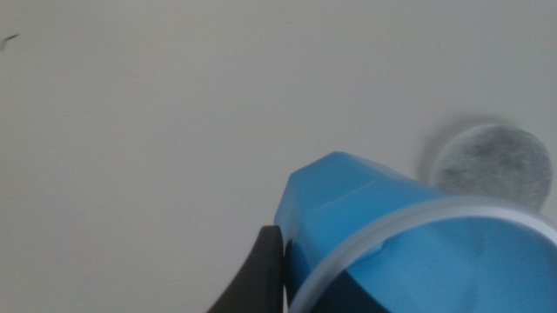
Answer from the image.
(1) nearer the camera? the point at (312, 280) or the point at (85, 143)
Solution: the point at (312, 280)
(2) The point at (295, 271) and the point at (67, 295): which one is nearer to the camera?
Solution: the point at (295, 271)
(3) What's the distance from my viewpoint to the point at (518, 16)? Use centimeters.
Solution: 28.9 cm
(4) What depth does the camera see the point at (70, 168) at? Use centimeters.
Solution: 27.9 cm
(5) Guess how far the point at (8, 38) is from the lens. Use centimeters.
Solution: 27.2 cm
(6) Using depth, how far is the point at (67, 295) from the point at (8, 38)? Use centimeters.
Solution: 18.5 cm
